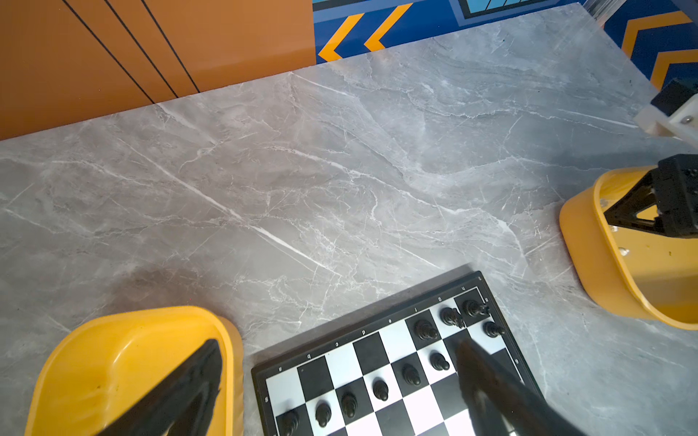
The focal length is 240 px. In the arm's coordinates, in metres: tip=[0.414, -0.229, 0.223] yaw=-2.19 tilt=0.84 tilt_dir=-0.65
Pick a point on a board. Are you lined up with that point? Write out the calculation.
Board: pixel (366, 353)
Going straight down, the gripper lands at: (331, 329)
Gap right in the image ≈ 0.038 m
Gap up in the image ≈ -0.021 m
Image right, in the arm's axes = (cos(yaw), sin(yaw)) = (cos(-2.19), sin(-2.19)) = (-0.580, -0.814)
Image up, in the arm's axes = (-sin(yaw), cos(yaw)) = (0.814, -0.580)
Move = gap right * image right + gap up * image up = 0.038 * (-0.580, -0.814) + (-0.021) * (0.814, -0.580) = (-0.039, -0.019) m
New position = tip + move = (0.414, -0.229) + (-0.039, -0.019) = (0.375, -0.248) m
Distance to move = sqrt((-0.039)^2 + (-0.019)^2) = 0.043 m
Lined up (within 0.02 m)? 0.043 >= 0.02, so no
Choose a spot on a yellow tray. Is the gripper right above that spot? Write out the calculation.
Yellow tray: pixel (117, 356)
Going straight down, the gripper lands at: (331, 329)
Gap right in the image ≈ -0.232 m
Gap up in the image ≈ -0.024 m
Image right, in the arm's axes = (cos(yaw), sin(yaw)) = (cos(-2.19), sin(-2.19)) = (-0.580, -0.814)
Image up, in the arm's axes = (-sin(yaw), cos(yaw)) = (0.814, -0.580)
Move = gap right * image right + gap up * image up = -0.232 * (-0.580, -0.814) + (-0.024) * (0.814, -0.580) = (0.115, 0.203) m
New position = tip + move = (0.414, -0.229) + (0.115, 0.203) = (0.529, -0.026) m
Distance to move = sqrt(0.115^2 + 0.203^2) = 0.233 m
Lined up (within 0.02 m)? 0.233 >= 0.02, so no
